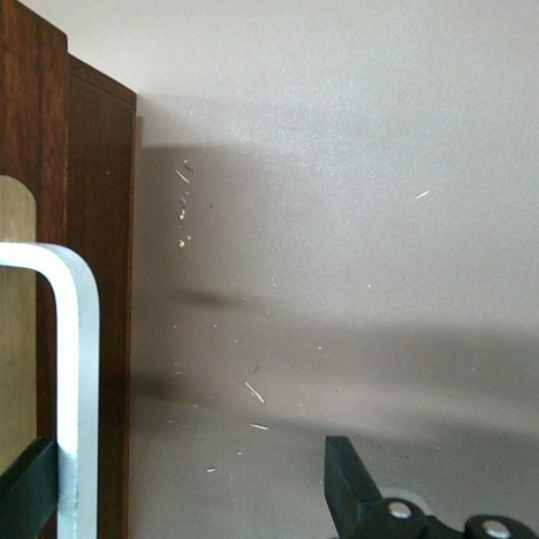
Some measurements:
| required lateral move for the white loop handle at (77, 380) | left |
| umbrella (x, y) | Not in this picture |
